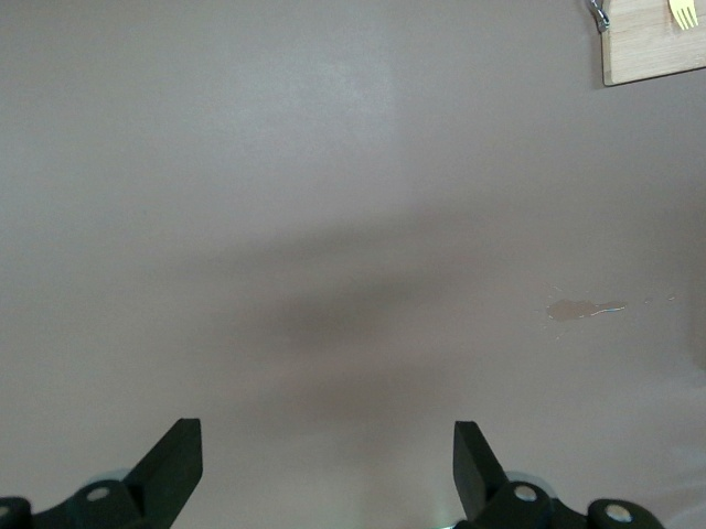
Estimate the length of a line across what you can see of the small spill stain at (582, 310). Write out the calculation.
Physical size: about 10.0 cm
Opposite edges: (547, 310), (617, 310)
Size in the image = 617 - 547 = 70 px
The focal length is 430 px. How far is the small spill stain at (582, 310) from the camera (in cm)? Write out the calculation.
Depth = focal length * physical size / size in the image = 430 * 10.0 / 70 = 61.4 cm
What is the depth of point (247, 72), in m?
0.477
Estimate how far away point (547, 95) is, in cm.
50.6
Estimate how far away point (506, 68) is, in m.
0.495
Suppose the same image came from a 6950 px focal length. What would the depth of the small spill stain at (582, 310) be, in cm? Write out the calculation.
Depth = focal length * physical size / size in the image = 6950 * 10.0 / 70 = 992.9 cm
